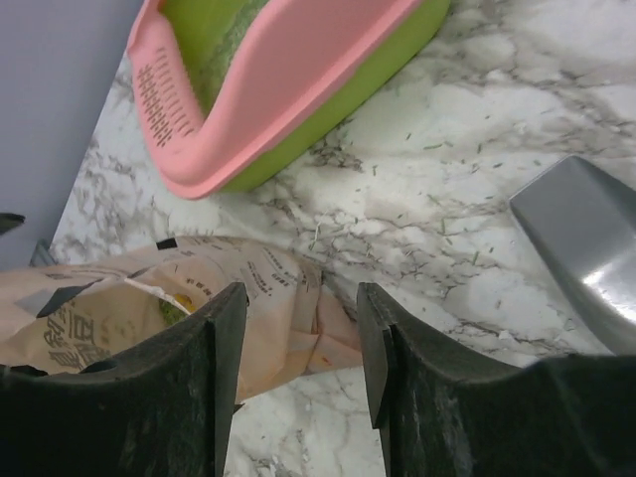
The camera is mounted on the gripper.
Is the right half of the image free of the grey metal scoop at pixel <574, 213>?
A. no
B. yes
=> A.
If you push the grey metal scoop at pixel <574, 213> sideways from its left side, as seen from the camera, does it move toward the gripper or away from the gripper?
A. away from the gripper
B. toward the gripper
=> A.
